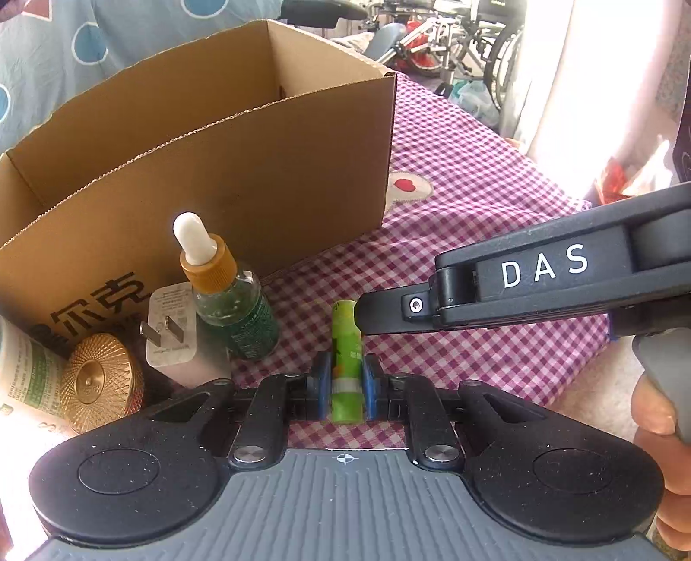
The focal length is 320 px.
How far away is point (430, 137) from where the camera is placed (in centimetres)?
27.9

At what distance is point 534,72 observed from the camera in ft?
2.48

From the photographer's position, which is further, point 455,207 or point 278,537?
point 455,207

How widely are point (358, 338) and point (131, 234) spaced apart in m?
0.12

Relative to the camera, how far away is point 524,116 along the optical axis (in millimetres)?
894

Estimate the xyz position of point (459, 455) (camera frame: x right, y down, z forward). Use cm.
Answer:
(2.4, 3.7, 6.0)

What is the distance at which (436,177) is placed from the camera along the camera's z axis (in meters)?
0.24

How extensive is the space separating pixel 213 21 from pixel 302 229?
55.56 inches

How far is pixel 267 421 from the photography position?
2.91 inches

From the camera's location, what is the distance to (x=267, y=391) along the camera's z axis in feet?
0.30

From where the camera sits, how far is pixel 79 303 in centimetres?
12.8

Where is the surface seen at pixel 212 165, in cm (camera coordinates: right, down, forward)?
(-5.5, -4.8, 11.8)

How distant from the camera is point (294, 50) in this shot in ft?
0.66

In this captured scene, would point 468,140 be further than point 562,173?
No

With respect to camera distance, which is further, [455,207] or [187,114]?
[187,114]

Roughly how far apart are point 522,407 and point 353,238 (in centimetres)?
15.5

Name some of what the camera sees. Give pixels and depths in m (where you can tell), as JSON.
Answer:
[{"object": "green tube", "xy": [345, 345], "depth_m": 0.149}, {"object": "green dropper bottle", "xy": [228, 297], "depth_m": 0.125}, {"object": "gold lid", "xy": [97, 380], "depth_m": 0.116}, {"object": "open cardboard box", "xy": [207, 143], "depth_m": 0.108}, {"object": "white bottle", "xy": [21, 375]}, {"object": "white plug adapter", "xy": [172, 337], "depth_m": 0.127}]

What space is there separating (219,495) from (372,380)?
0.07 m
